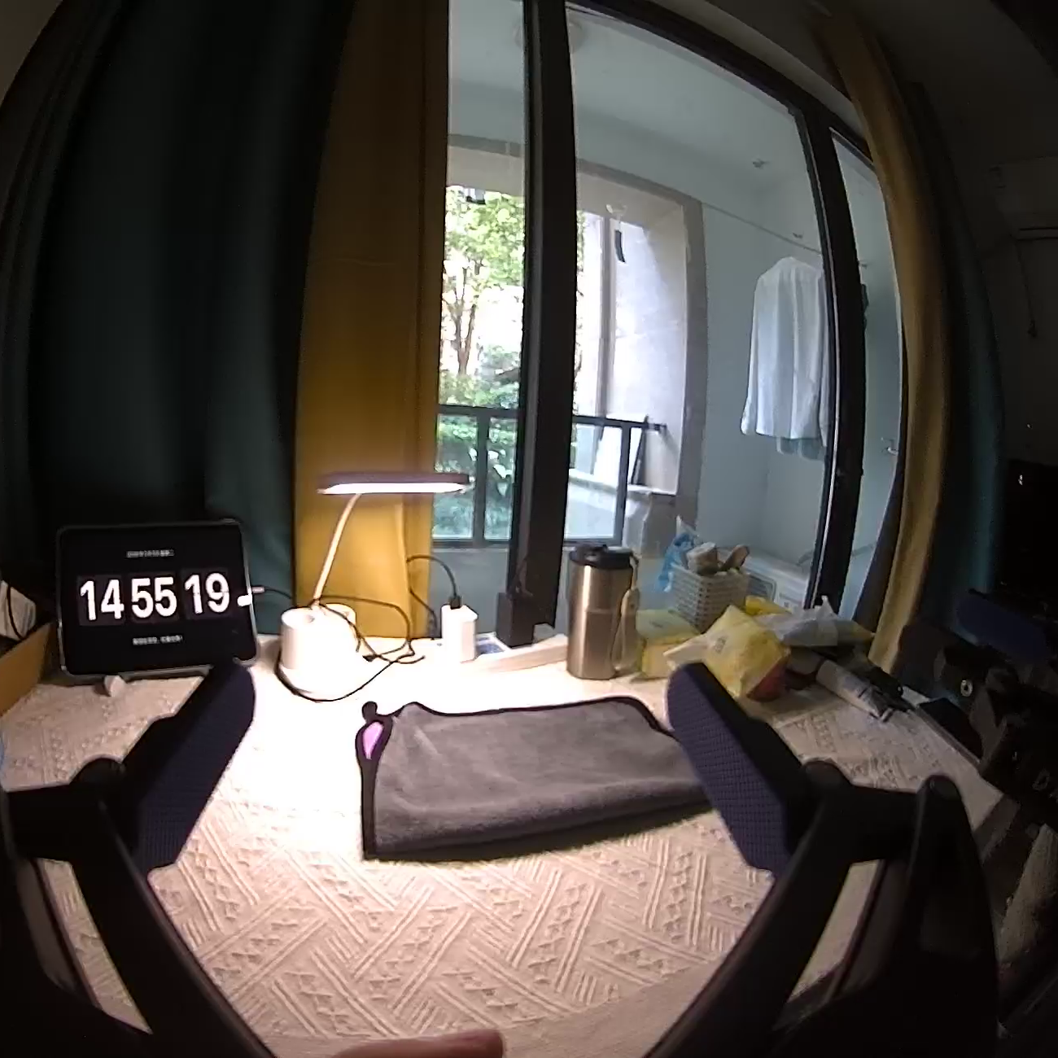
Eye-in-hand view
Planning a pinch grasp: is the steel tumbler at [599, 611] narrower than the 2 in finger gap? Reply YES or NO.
NO

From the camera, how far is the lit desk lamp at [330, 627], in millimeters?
Close to 564 mm.

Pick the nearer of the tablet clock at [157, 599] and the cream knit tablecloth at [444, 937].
The cream knit tablecloth, I think.

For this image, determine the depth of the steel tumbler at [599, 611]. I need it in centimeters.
About 56.9 cm from the camera.

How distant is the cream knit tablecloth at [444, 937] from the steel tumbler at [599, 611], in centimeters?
They're about 41.0 cm apart.

